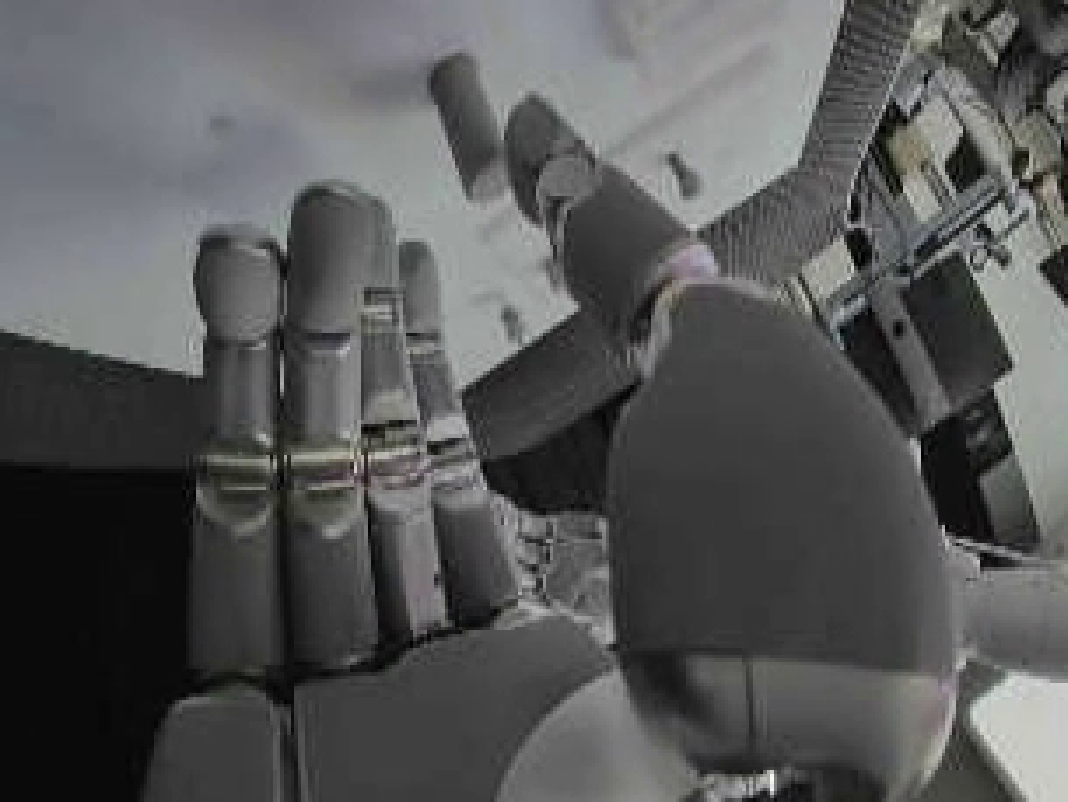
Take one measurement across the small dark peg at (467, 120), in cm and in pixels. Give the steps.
Physical size ≈ 4.2 cm
Edge pixels: (445, 57), (496, 202)
Size in pixels = √((496 − 445)² + (202 − 57)²) = 154 px
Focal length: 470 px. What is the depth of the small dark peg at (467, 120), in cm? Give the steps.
Depth = focal length × physical size / size in pixels = 470 × 4.2 / 154 = 12.8 cm
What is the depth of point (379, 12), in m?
0.111
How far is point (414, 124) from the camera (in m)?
0.151
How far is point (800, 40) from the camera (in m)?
0.208
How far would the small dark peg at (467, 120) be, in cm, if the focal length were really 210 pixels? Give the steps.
Depth = focal length × physical size / size in pixels = 210 × 4.2 / 154 = 5.7 cm
